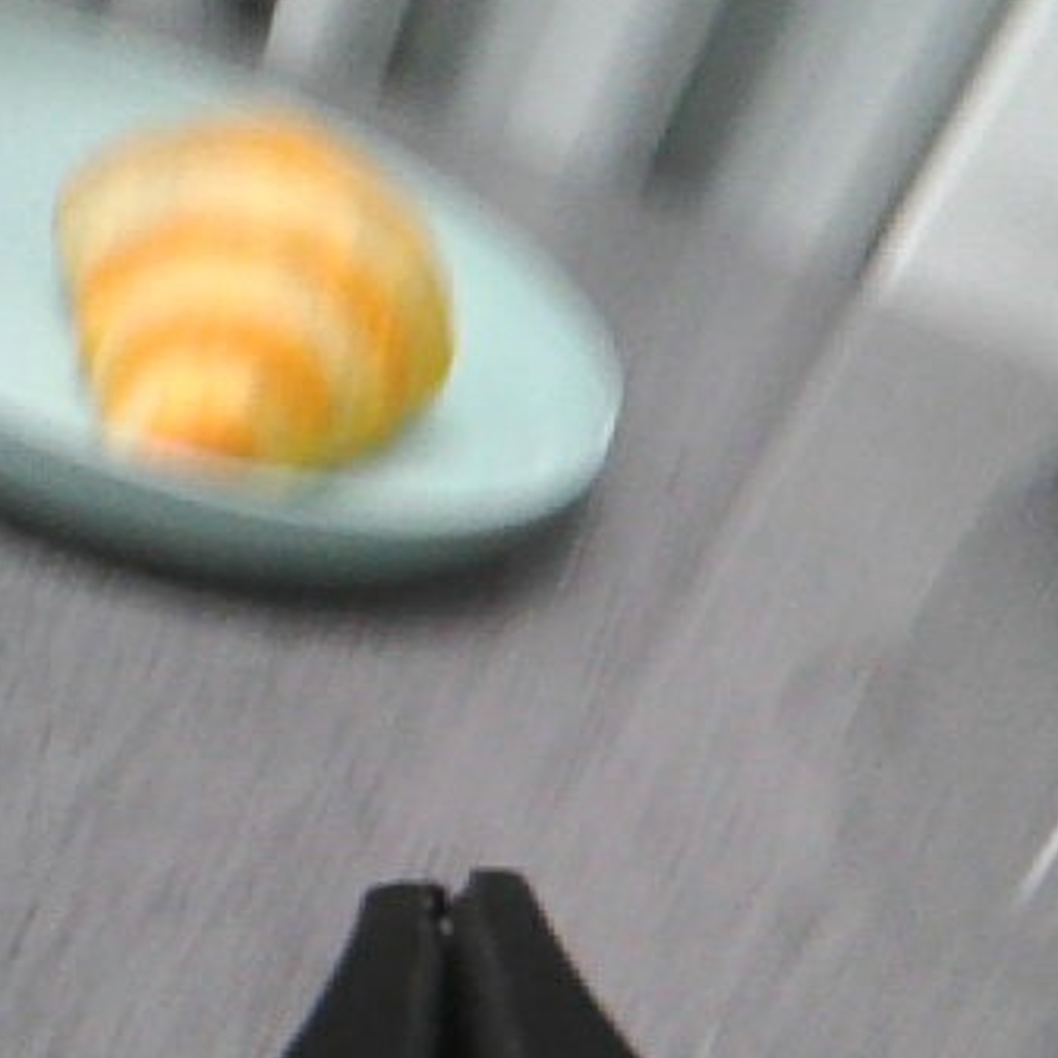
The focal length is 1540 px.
how wide would u say the bread is
(A) 75 millimetres
(B) 152 millimetres
(A) 75 millimetres
